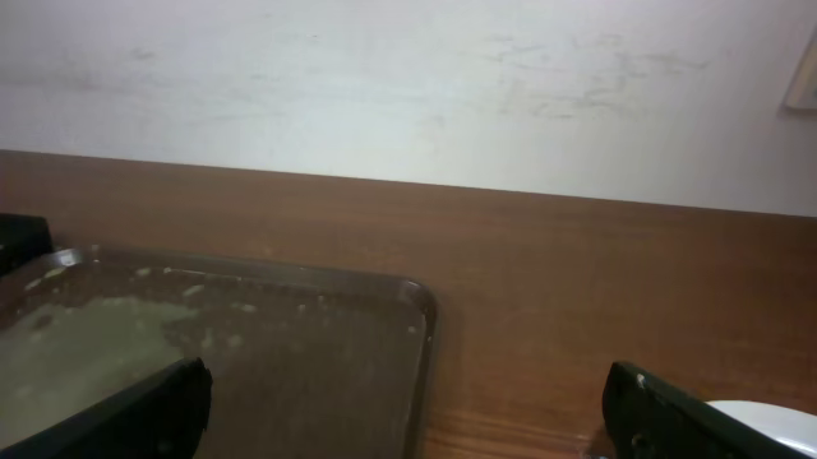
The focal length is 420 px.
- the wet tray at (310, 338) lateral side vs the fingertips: Left
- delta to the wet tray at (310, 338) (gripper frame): 0.079 m left, 0.154 m down, 0.201 m forward
